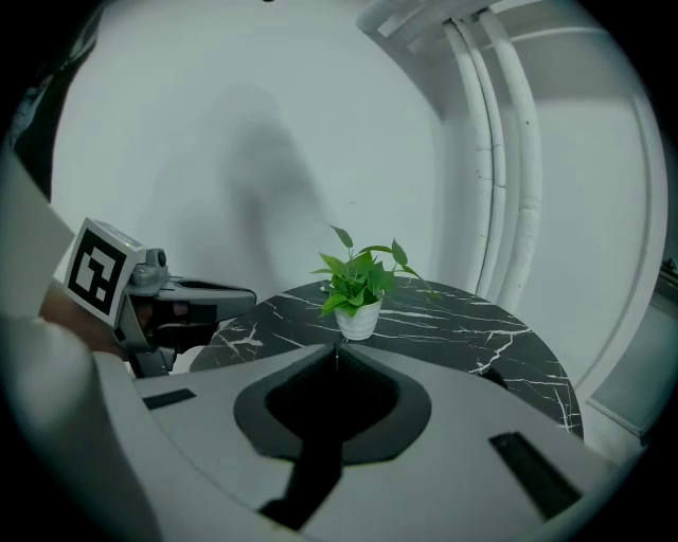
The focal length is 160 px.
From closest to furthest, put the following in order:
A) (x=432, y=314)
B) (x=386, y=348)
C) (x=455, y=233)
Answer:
(x=386, y=348), (x=432, y=314), (x=455, y=233)

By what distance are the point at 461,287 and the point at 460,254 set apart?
0.155 m

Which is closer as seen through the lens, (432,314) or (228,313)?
(228,313)

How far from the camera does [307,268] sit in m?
0.583

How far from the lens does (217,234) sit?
409mm

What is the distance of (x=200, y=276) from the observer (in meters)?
0.409

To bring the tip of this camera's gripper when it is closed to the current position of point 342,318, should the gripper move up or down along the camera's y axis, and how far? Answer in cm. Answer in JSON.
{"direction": "down", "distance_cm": 3.9}

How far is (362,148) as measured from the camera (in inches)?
20.72

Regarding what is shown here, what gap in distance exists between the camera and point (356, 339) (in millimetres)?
316

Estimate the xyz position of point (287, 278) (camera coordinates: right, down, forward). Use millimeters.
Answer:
(-182, 33, 561)

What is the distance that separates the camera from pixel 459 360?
23.4cm

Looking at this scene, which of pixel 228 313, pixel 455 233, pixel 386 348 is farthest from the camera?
pixel 455 233

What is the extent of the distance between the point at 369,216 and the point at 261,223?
0.407m

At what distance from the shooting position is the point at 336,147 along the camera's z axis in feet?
1.607

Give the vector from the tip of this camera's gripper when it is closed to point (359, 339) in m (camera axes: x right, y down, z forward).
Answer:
(0.052, 0.092, 0.209)

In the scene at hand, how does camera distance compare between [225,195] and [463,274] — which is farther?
[463,274]

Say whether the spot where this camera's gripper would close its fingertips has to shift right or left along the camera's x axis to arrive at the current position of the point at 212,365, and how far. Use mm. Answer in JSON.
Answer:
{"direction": "left", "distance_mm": 246}

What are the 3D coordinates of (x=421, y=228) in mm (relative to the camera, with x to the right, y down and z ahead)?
(428, -215, 759)

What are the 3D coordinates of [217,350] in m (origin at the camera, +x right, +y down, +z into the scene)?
(-0.267, 0.180, 0.283)

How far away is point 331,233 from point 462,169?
0.775 metres

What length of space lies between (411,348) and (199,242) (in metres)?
0.615

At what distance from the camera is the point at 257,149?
0.390m

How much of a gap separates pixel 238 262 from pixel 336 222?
14.31 inches

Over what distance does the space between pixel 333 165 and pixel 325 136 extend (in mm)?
111

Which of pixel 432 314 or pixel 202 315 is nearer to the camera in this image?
pixel 202 315

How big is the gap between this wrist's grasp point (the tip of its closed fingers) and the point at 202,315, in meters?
0.121

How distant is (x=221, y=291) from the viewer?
0.146 metres
